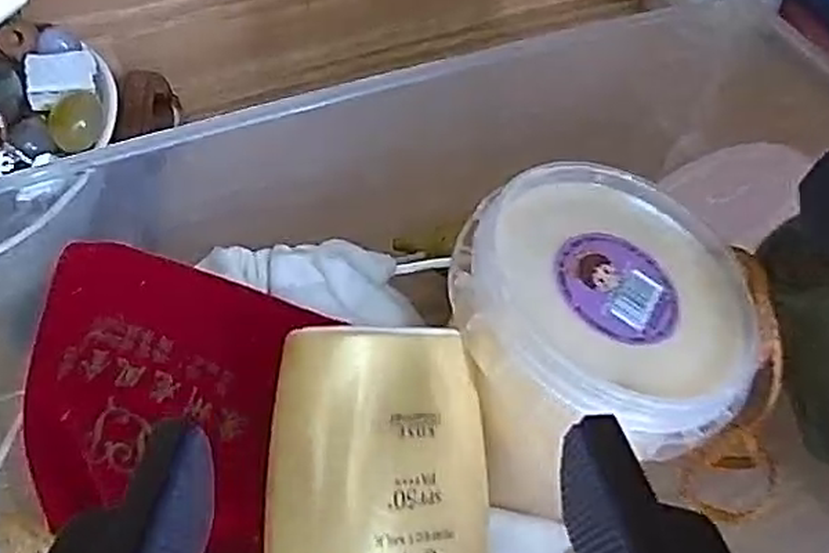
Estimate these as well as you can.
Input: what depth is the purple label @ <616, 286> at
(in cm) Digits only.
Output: 16.9
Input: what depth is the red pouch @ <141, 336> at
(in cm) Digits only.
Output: 16.8
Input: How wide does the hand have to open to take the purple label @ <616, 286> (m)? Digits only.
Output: 0.029
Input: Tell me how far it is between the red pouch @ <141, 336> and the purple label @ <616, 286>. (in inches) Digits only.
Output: 3.9
